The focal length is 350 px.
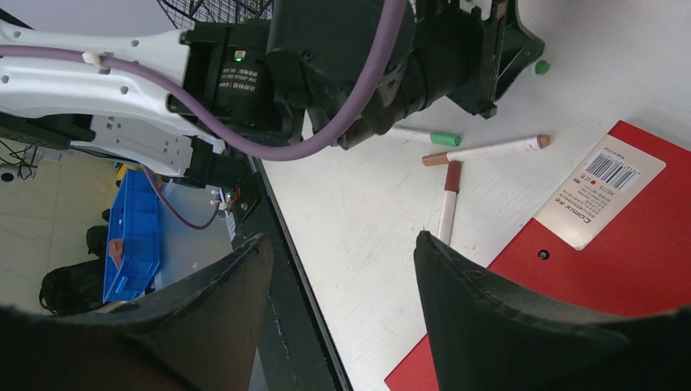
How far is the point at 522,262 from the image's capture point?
0.928 ft

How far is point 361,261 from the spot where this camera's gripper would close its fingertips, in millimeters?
286

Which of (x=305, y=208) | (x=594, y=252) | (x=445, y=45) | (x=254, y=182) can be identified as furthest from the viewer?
(x=254, y=182)

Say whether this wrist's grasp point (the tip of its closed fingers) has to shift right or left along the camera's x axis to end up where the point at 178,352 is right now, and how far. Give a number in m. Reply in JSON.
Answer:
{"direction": "left", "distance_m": 0.031}

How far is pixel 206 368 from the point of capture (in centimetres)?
7.9

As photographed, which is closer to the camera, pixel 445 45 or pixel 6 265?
pixel 445 45

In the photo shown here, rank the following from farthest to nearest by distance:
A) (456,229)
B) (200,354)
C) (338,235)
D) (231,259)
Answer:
(338,235)
(456,229)
(231,259)
(200,354)

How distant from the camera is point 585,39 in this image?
0.978 feet

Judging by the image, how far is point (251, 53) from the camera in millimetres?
227

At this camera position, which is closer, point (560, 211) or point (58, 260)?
point (560, 211)

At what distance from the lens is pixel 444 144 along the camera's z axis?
371mm

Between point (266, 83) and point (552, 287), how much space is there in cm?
25.6

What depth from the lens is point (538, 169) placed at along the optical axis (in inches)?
12.03

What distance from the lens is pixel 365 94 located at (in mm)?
156

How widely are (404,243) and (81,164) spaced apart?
12.320 ft

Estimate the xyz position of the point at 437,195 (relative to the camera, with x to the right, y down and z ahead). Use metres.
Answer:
(0.097, -0.004, 0.372)

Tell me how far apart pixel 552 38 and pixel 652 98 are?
3.96 inches

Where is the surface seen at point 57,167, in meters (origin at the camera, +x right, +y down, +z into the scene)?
(-2.487, -0.269, 2.998)

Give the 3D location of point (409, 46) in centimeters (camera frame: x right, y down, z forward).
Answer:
(3.1, -7.4, 17.0)

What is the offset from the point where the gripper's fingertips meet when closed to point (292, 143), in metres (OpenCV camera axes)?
(-0.036, -0.056, 0.093)

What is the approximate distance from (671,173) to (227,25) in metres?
0.31

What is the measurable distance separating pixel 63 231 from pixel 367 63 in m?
3.29

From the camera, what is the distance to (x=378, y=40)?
146 mm

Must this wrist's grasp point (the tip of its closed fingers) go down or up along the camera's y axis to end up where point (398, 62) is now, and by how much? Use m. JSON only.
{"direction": "up", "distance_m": 0.084}

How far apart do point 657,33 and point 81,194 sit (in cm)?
367.4

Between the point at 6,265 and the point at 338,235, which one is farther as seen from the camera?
the point at 6,265

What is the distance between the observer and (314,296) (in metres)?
0.48
